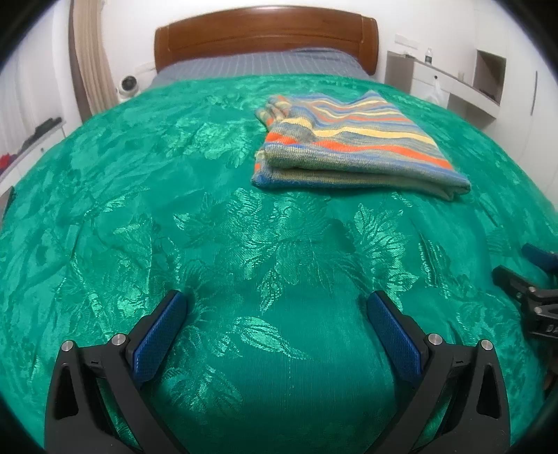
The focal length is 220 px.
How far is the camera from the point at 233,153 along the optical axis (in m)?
0.19

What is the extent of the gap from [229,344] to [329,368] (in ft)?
0.15

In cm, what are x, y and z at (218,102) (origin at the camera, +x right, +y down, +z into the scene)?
(-10.9, -24.7, 34.9)

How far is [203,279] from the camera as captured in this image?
106 mm

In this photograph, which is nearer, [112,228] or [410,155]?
[112,228]

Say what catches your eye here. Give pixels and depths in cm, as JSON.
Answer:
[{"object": "striped knit garment", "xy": [352, 147], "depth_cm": 15.9}, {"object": "green bedspread", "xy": [174, 217], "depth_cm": 13.7}]

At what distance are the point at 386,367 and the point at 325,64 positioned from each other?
1.43 meters

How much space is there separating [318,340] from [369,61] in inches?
74.20

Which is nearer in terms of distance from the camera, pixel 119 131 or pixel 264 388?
pixel 264 388

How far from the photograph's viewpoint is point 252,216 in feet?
0.45

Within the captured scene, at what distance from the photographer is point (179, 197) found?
15.1cm

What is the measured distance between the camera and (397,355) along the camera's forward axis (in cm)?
6.7

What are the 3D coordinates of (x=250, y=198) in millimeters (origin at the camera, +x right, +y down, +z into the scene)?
(-17, -23, 147)

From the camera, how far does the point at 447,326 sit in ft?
0.27

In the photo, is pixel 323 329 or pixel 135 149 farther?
pixel 135 149

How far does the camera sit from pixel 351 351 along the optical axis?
8.2 cm

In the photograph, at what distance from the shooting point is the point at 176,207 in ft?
0.47

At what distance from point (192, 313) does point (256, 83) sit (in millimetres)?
647
